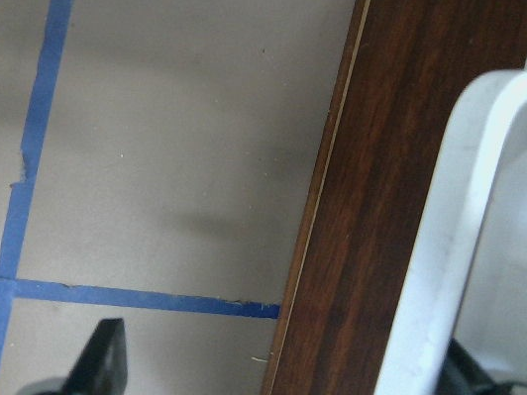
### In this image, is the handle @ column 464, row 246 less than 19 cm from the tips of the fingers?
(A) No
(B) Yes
(B)

